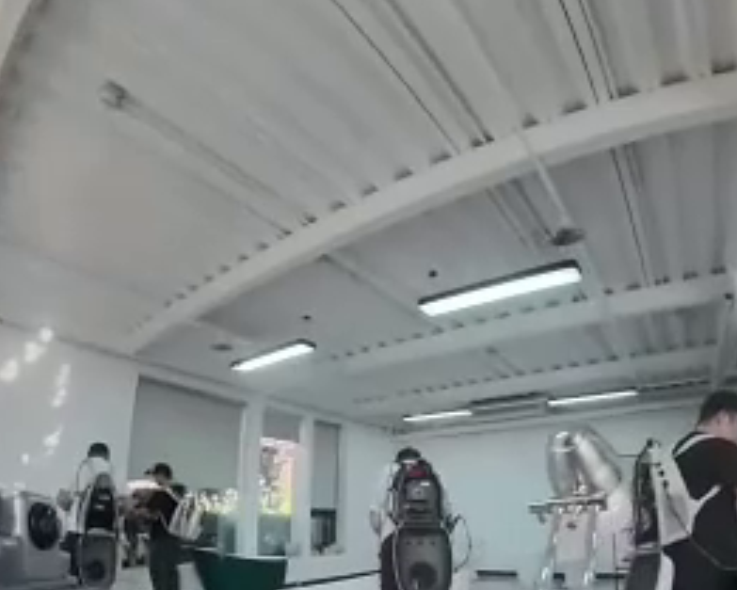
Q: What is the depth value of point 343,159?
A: 2.55 m
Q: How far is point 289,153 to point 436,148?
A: 0.81 m
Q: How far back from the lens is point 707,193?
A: 2.24 m
